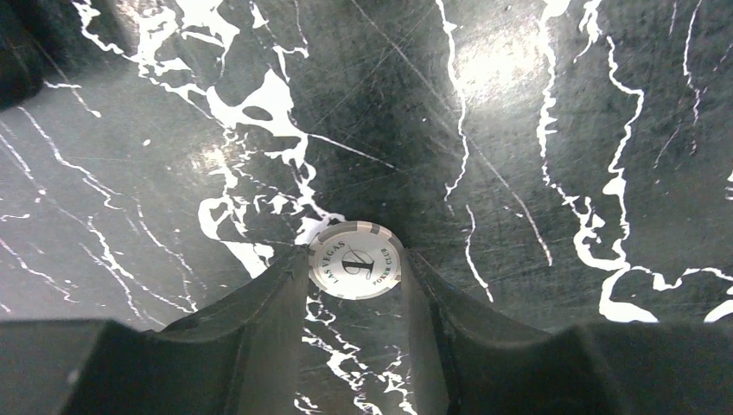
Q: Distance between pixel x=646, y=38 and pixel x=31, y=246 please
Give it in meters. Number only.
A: 0.24
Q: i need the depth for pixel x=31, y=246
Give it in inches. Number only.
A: 6
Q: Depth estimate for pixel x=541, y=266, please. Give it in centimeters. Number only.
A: 15
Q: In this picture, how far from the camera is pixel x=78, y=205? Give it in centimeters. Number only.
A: 15
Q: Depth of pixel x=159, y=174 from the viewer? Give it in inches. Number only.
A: 5
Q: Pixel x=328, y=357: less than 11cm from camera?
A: no
